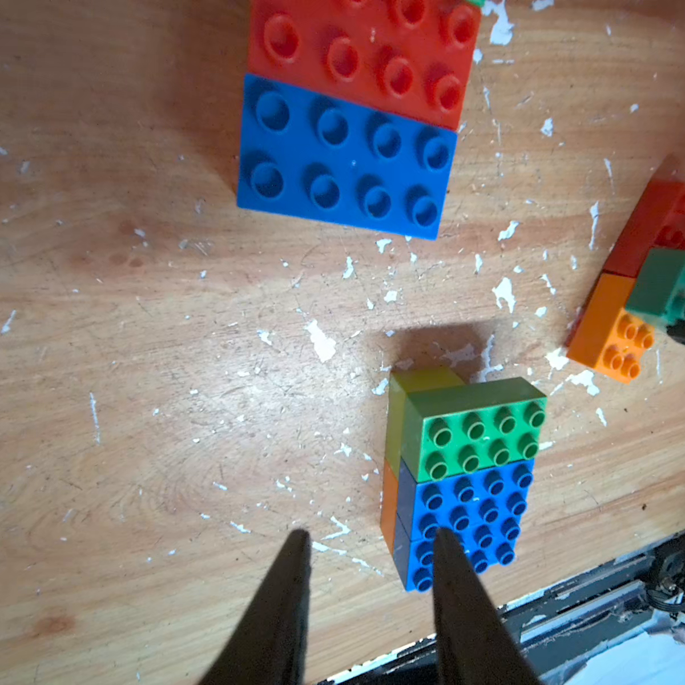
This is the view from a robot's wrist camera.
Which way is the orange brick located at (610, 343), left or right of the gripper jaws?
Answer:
Right, I think.
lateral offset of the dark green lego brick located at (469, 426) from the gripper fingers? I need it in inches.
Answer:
It's 1.6 inches to the right.
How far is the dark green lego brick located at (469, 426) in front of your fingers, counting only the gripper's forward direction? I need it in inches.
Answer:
2.6 inches along the approach axis.
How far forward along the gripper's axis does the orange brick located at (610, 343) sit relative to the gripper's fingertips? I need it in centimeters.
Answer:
It's 11.7 centimeters.
